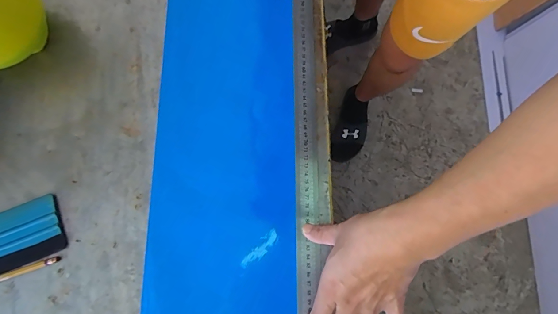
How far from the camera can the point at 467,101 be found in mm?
1190

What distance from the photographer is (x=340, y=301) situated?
13.00 inches

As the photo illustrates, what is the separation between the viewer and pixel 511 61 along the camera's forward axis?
118.1 cm

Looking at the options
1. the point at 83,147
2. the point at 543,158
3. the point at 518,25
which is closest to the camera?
the point at 543,158

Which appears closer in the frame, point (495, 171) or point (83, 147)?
point (495, 171)

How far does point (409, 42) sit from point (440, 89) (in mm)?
667

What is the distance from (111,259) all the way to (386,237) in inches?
12.75

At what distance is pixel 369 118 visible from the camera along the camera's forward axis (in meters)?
1.183

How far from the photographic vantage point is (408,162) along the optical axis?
3.779ft

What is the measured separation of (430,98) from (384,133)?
0.216 metres

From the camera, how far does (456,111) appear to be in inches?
46.68

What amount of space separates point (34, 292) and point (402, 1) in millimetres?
716

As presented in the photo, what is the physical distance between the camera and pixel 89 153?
1.436 ft

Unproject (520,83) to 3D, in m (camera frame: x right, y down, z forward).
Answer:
(0.845, -0.257, 1.159)

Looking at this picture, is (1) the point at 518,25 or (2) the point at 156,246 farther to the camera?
(1) the point at 518,25

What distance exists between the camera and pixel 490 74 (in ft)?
3.918

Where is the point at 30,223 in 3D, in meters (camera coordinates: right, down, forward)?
(-0.304, 0.081, 0.419)

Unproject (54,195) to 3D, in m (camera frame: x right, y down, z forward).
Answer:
(-0.282, 0.048, 0.429)

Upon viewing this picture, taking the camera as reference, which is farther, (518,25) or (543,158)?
(518,25)

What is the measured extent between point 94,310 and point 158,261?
85mm

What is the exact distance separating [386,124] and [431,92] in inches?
8.08

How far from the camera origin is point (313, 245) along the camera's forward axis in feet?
1.328

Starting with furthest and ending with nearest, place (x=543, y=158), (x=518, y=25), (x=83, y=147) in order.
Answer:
(x=518, y=25) > (x=83, y=147) > (x=543, y=158)
